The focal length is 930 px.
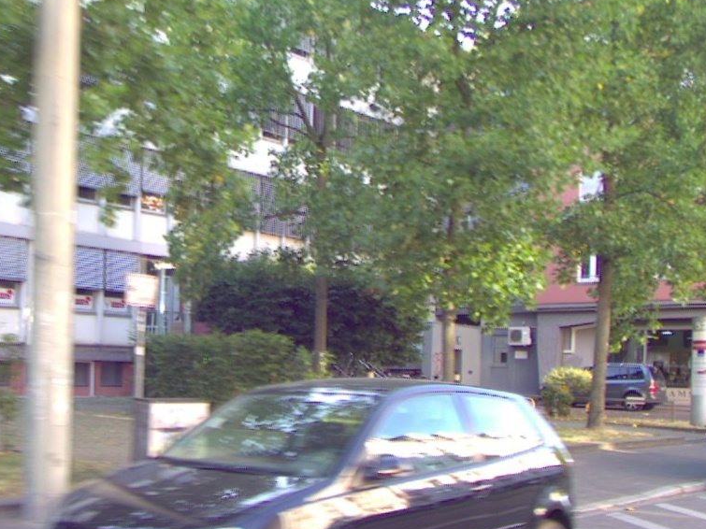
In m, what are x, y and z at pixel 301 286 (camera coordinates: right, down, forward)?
(-1.45, 0.59, 26.46)

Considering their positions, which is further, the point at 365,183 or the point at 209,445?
the point at 365,183

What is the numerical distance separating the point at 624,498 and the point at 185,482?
8777mm

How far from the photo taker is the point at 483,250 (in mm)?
17072

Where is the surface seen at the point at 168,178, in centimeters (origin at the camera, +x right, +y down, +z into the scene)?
(-268, -123, 1364)

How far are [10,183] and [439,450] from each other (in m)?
5.15

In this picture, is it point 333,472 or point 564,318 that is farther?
point 564,318

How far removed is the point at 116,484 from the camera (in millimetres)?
4709

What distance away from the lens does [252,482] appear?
14.8ft

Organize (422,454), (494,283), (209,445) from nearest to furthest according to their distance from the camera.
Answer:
(209,445) < (422,454) < (494,283)

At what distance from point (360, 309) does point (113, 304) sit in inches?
316

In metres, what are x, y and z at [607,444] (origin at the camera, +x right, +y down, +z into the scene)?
(4.56, 3.23, 18.50)

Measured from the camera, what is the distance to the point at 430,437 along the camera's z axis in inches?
224

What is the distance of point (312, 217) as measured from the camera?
64.5 ft

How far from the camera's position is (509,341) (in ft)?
138

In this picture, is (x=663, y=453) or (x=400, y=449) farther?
(x=663, y=453)

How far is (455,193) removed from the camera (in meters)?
16.3

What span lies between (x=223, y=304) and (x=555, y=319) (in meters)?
18.6

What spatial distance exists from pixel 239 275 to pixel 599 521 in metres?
16.8

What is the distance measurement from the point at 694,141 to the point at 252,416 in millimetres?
17803

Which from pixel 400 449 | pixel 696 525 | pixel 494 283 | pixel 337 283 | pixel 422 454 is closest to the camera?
pixel 400 449

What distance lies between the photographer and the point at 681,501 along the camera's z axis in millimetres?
12052

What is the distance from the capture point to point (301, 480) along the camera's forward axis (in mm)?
4561
